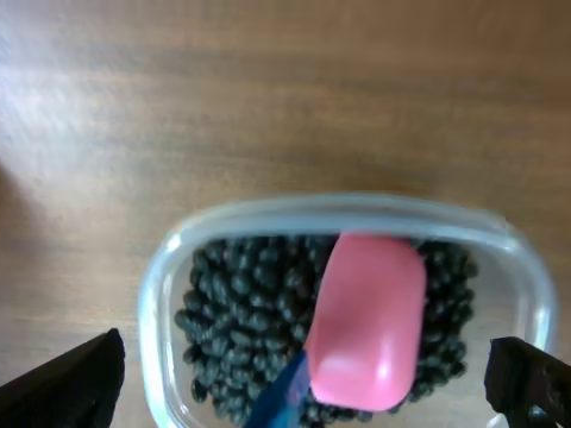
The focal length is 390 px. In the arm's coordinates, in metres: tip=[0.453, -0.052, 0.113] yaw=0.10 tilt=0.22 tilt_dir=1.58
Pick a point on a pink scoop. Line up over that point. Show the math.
Pink scoop: pixel (365, 321)
Spot straight below the gripper: (308, 269)
Offset right in the picture ≈ 0.021 m
Offset up in the picture ≈ -0.017 m
Picture right, in the arm's axes = (cos(yaw), sin(yaw)) = (cos(0.10), sin(0.10)) = (0.995, 0.100)
Picture up, in the arm's axes = (-sin(yaw), cos(yaw)) = (-0.100, 0.995)
Move = offset right × picture right + offset up × picture up = 0.021 × (0.995, 0.100) + (-0.017) × (-0.100, 0.995) = (0.023, -0.015) m
Goal = tip + move = (0.453, -0.052) + (0.023, -0.015) = (0.476, -0.067) m
Distance to move = √(0.023² + (-0.015)²) = 0.027 m
Lined up before moving (within 0.02 m)? 0.027 ≥ 0.02, so no
